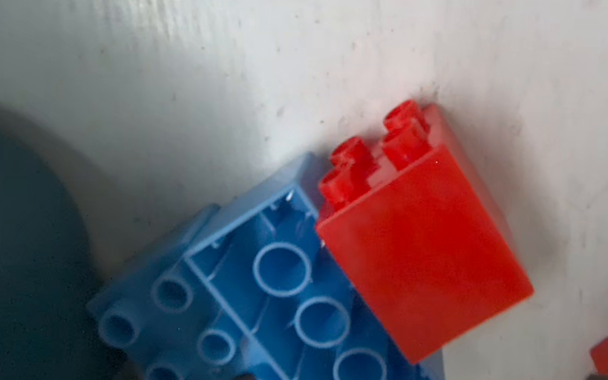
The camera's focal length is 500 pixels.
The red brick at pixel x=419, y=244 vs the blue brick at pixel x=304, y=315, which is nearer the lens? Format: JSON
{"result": "red brick"}
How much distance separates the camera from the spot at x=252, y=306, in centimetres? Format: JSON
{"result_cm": 13.1}
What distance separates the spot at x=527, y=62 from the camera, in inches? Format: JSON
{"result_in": 4.5}
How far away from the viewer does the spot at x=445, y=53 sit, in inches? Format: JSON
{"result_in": 4.6}
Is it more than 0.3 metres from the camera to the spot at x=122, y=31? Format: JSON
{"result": false}
